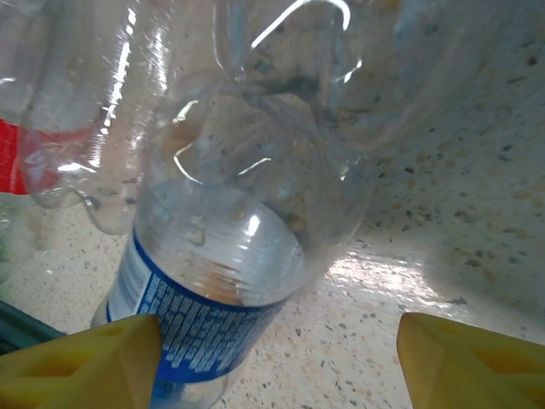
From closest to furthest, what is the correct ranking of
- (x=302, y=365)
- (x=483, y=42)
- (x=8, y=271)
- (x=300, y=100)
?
(x=483, y=42) → (x=300, y=100) → (x=302, y=365) → (x=8, y=271)

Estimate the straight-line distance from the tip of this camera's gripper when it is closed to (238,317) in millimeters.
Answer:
12

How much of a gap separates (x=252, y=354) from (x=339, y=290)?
0.061m

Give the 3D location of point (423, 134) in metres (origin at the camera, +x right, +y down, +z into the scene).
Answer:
(0.046, -0.023, 0.102)

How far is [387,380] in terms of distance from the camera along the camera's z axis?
0.126 m

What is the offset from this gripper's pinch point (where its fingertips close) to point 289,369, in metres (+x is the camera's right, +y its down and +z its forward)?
(0.006, 0.038, 0.057)

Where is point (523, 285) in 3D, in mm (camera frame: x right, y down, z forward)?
(73, 23, 96)

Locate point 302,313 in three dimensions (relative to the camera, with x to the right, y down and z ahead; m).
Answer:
(0.012, 0.044, 0.140)

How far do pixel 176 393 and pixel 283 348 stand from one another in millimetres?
57

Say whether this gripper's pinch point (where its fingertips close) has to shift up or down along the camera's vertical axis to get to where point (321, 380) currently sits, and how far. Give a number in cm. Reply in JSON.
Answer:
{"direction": "down", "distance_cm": 3.9}

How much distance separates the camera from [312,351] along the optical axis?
14.1 cm

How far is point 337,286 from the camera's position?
128 mm

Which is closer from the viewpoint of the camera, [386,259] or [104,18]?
[386,259]

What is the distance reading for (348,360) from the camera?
13.3 cm

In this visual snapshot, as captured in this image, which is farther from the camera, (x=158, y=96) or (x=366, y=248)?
(x=158, y=96)

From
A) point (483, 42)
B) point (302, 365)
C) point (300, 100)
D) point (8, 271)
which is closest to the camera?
point (483, 42)

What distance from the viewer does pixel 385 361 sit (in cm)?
12.5

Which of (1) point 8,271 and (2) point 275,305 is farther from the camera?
(1) point 8,271

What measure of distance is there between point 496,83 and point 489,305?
6.5 centimetres

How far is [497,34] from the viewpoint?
8.7cm

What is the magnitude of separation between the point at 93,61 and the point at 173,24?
0.191 feet

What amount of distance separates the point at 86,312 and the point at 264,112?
0.210 meters

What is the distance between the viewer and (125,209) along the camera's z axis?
0.187m

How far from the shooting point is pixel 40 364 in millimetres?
67

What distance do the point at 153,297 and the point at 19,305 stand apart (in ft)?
0.988

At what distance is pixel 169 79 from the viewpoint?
0.488 feet

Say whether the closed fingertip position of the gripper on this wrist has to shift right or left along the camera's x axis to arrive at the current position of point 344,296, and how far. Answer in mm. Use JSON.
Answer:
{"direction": "right", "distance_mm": 26}
